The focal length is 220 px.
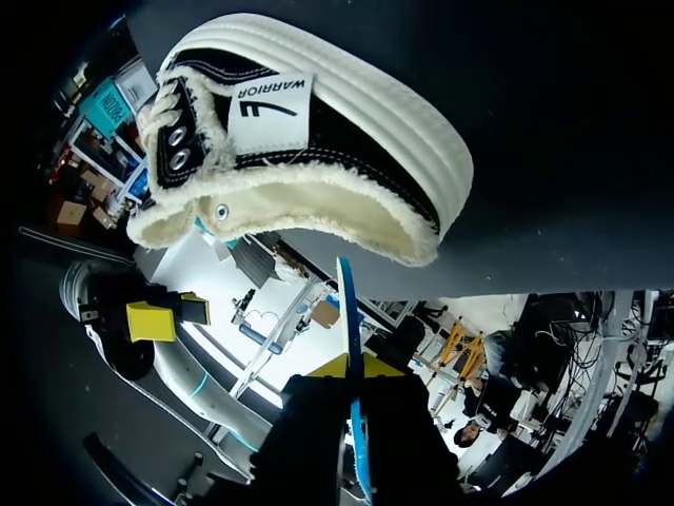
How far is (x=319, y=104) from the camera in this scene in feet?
0.212

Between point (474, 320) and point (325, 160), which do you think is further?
point (474, 320)

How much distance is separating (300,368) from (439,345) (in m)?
1.915

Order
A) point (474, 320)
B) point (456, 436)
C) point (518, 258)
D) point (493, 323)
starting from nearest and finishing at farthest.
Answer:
point (518, 258) < point (456, 436) < point (493, 323) < point (474, 320)

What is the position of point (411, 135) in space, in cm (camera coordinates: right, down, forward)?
(2.2, -4.8, 6.8)

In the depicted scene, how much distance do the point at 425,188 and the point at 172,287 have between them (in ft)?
11.508

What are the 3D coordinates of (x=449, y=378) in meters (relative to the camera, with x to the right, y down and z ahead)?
(1.219, 1.376, 2.323)

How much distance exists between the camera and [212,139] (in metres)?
0.066

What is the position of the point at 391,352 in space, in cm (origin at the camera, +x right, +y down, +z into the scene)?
(48.1, 101.2, 250.6)

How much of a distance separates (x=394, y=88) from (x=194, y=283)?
3.280 m

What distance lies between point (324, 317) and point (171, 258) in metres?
2.572

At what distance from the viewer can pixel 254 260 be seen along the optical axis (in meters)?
2.600

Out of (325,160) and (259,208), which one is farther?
(259,208)

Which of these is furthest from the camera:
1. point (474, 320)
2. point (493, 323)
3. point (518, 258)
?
point (474, 320)

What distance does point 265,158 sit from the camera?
0.231 ft

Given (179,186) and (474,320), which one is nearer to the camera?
(179,186)

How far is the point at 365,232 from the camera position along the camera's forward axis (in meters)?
0.123

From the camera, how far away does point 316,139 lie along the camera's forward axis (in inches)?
2.76

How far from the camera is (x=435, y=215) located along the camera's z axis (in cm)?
8.2

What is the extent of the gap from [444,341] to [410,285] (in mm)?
2976

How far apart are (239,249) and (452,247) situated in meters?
2.852

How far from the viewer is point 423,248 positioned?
0.090m

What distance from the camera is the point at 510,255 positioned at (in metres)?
0.118
